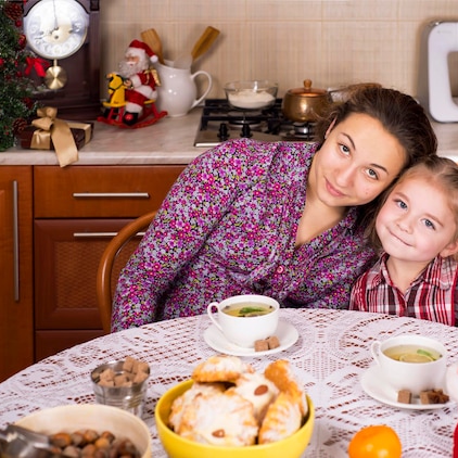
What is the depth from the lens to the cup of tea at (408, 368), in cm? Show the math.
Edge pixels: (371, 354), (447, 354)
Real size parallel to the image plane ≈ 10.6 cm
Size in the image = 447 − 371 = 76 px
Focal length ≈ 930 px
Distance = focal length × real size ÷ size in the image = 930 × 10.6 ÷ 76 = 129.7 cm
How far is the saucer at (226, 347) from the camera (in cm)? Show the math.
Edge pixels: (205, 342), (299, 335)
Real size parallel to the image plane ≈ 15.3 cm
Size in the image = √((299 − 205)² + (342 − 335)²) = 94 px
Distance = focal length × real size ÷ size in the image = 930 × 15.3 ÷ 94 = 151.4 cm
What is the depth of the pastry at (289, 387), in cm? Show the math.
Edge pixels: (265, 368), (307, 412)
Real size parallel to the image plane ≈ 7.2 cm
Size in the image = √((307 − 265)² + (412 − 368)²) = 61 px
Distance = focal length × real size ÷ size in the image = 930 × 7.2 ÷ 61 = 109.8 cm
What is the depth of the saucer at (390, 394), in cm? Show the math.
Edge pixels: (364, 371), (441, 408)
Real size parallel to the image plane ≈ 12.2 cm
Size in the image = √((441 − 364)² + (408 − 371)²) = 85 px
Distance = focal length × real size ÷ size in the image = 930 × 12.2 ÷ 85 = 133.5 cm
